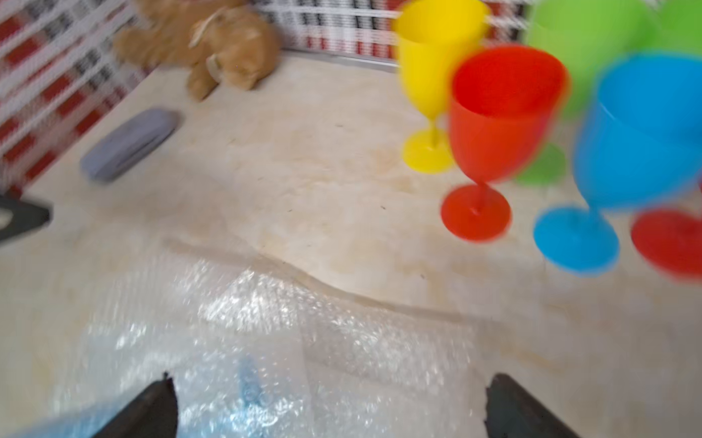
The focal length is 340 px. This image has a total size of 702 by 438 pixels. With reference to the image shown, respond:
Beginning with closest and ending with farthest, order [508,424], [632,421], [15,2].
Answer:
[508,424] < [632,421] < [15,2]

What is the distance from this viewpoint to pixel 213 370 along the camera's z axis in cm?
31.8

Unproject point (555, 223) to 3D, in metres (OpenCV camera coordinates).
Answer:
(0.218, 0.004, 0.385)

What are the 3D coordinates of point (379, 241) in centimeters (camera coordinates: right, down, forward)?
(3.1, 2.4, 39.9)

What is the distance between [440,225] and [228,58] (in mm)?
422

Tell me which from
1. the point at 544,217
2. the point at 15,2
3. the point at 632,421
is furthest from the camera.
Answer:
the point at 15,2

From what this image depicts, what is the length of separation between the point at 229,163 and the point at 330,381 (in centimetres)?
33.0

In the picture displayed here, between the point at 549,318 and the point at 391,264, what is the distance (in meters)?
0.15

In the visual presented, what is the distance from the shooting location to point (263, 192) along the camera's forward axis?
459 mm

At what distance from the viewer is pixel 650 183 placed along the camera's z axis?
23.9cm

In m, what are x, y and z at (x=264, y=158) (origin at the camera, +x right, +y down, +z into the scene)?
(-0.129, -0.084, 0.493)

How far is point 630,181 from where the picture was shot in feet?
0.80

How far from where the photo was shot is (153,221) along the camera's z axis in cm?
45.3

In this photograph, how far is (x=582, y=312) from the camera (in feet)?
1.10

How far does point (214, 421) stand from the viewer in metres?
0.30

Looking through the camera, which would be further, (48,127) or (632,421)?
(48,127)

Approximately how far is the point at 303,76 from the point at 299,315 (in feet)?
1.33

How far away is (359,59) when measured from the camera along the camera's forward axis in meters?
0.61

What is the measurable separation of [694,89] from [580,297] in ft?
0.59

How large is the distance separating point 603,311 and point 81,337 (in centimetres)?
55.0

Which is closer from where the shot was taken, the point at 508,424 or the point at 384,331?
the point at 508,424

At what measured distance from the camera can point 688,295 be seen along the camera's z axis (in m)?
0.34
